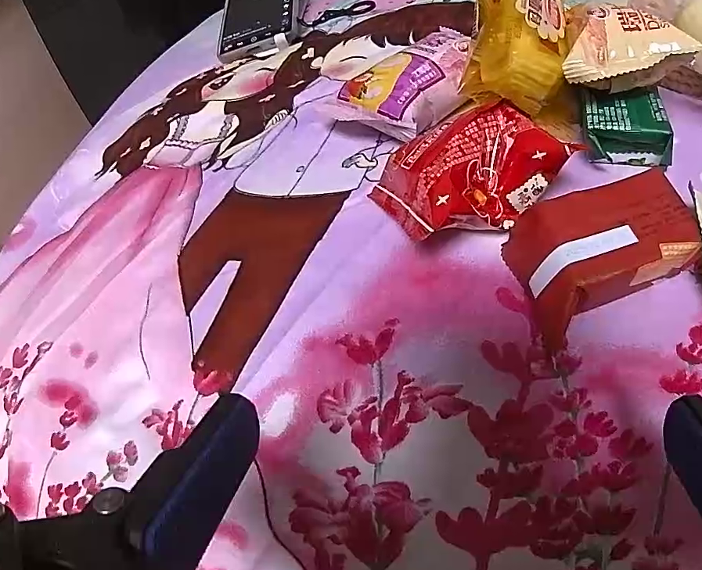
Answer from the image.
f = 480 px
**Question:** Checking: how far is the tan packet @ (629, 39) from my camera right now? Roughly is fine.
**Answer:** 0.16 m.

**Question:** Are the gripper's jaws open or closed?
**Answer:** Open

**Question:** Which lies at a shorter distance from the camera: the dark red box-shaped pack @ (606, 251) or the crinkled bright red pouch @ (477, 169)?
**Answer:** The dark red box-shaped pack.

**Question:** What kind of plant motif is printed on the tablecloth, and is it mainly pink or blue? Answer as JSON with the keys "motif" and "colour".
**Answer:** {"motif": "flowers", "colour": "pink"}

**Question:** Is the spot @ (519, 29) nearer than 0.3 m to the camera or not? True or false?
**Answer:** True.

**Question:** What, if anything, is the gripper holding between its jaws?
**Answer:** Nothing

